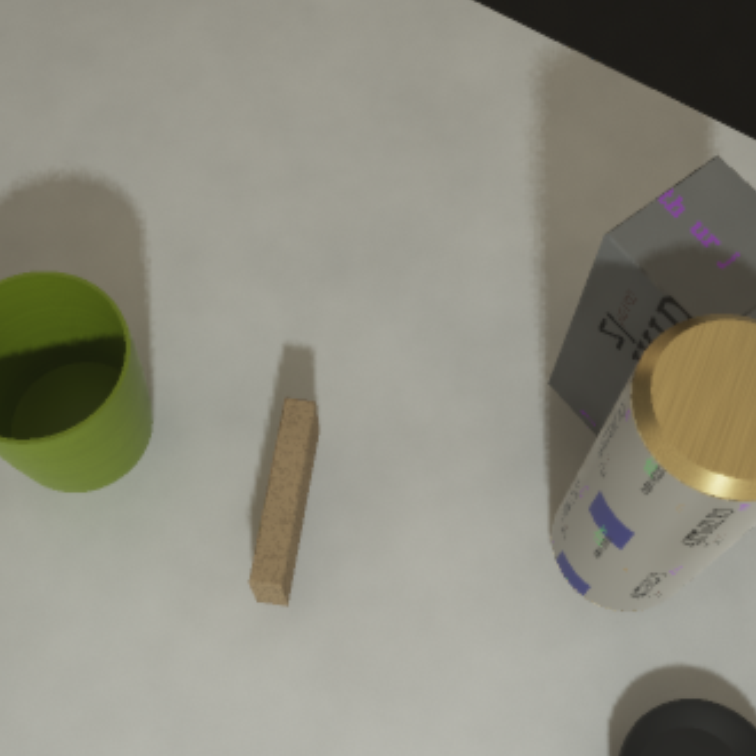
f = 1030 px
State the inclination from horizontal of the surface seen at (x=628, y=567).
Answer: around 90 deg
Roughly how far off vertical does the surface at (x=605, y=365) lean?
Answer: around 0 deg
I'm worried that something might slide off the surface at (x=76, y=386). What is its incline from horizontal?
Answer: around 0 deg
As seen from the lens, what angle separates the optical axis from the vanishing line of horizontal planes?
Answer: around 64 deg
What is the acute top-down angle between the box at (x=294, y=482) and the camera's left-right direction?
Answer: around 82 deg
